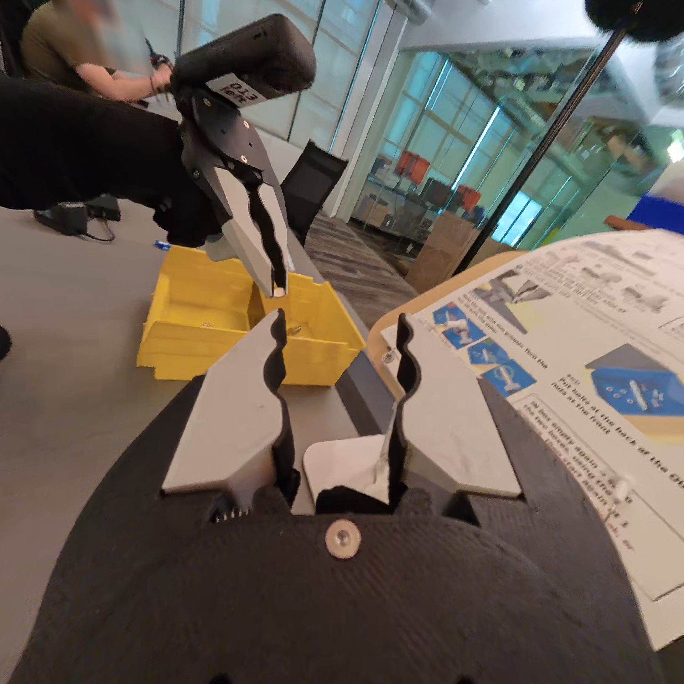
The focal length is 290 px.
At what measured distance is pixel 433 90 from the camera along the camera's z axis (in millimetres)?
4464

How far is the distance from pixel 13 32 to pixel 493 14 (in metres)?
3.881

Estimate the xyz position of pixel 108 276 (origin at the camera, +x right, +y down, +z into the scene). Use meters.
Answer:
(-0.402, -0.112, 0.494)

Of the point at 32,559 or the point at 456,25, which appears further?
the point at 456,25

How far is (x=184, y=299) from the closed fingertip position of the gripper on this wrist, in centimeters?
45.0

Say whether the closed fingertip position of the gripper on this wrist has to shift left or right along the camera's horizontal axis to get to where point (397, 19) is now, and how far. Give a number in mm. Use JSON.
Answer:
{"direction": "right", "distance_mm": 756}

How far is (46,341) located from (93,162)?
23.9cm

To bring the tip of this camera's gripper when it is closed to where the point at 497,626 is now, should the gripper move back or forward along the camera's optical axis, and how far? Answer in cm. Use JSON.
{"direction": "back", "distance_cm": 11.2}

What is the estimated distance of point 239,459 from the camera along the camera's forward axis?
0.067m

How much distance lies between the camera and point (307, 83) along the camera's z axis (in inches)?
8.37

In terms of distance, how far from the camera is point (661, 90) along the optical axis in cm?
236.0

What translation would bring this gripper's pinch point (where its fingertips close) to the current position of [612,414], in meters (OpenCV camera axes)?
(0.205, 0.069, 0.065)

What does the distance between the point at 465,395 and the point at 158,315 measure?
0.421 meters

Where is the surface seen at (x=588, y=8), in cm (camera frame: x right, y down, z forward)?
(105.5, -142.7, 122.7)

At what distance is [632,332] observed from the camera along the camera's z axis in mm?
248

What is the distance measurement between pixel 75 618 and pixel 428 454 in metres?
0.067

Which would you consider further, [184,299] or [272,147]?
[272,147]

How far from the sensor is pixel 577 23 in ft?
7.516

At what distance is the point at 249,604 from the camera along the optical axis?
0.138ft

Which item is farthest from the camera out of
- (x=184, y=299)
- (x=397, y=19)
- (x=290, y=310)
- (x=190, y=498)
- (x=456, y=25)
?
(x=397, y=19)

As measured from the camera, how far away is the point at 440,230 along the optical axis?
11.029 ft

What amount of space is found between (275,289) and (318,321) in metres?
0.339

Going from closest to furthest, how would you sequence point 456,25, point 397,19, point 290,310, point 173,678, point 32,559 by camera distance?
point 173,678
point 32,559
point 290,310
point 456,25
point 397,19

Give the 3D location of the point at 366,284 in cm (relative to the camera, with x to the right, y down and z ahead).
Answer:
(27.1, -63.4, 314.3)

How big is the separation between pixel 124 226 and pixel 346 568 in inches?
33.46

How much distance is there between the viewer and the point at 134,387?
0.353m

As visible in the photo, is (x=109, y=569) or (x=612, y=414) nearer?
(x=109, y=569)
